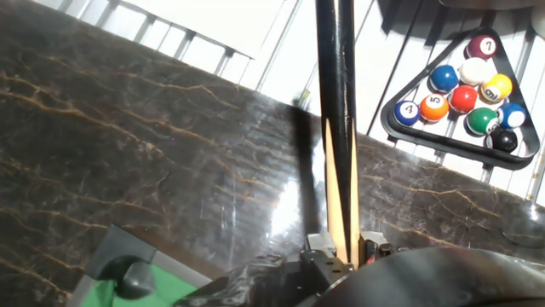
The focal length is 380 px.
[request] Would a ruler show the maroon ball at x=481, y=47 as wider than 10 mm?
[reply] yes
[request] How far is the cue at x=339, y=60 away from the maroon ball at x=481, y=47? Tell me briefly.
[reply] I get 266 mm.
